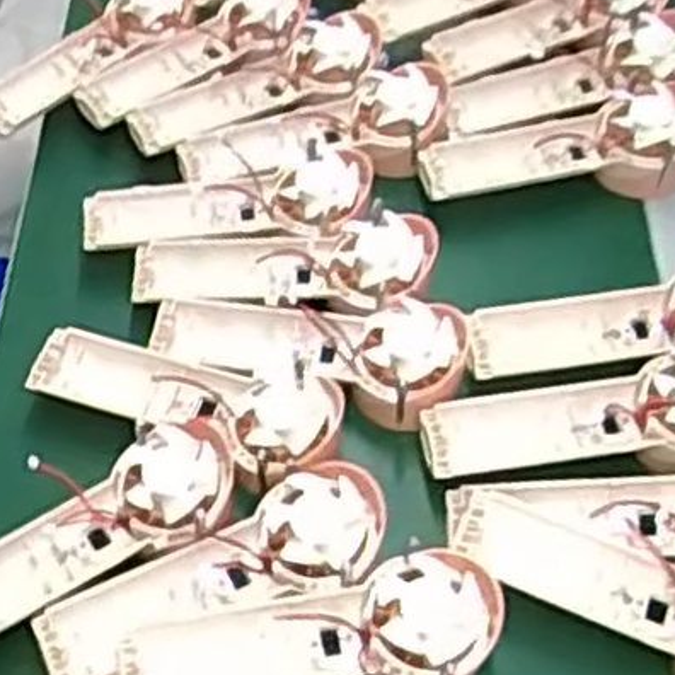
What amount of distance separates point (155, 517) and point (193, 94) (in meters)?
0.32

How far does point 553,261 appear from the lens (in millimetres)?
757

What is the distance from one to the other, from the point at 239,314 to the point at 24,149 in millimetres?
419

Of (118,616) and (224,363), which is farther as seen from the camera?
(224,363)

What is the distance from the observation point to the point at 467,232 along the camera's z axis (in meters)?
0.74

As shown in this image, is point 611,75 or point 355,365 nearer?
point 355,365

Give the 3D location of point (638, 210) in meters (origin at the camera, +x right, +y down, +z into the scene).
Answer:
(0.191, -0.081, 0.762)

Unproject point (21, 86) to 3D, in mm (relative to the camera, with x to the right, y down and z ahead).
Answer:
(-216, -172, 787)

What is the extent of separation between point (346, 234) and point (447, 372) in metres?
0.11

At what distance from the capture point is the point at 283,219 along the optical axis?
2.358 feet

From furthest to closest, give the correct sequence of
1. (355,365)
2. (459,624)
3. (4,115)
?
(4,115)
(355,365)
(459,624)

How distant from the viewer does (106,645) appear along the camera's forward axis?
566mm

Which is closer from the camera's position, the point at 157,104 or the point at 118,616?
the point at 118,616

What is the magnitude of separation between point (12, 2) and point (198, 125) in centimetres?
47.9

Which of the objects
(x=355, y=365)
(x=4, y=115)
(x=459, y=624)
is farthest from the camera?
(x=4, y=115)

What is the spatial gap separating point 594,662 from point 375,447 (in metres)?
0.16

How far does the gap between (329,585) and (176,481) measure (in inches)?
3.60

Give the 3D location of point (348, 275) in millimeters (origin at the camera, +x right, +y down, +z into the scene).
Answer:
(6, -36, 684)

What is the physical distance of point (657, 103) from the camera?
29.51 inches

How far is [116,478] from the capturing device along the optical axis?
0.60m

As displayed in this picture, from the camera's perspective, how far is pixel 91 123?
787 mm

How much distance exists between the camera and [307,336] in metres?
0.67

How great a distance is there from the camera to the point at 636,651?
1.882 ft
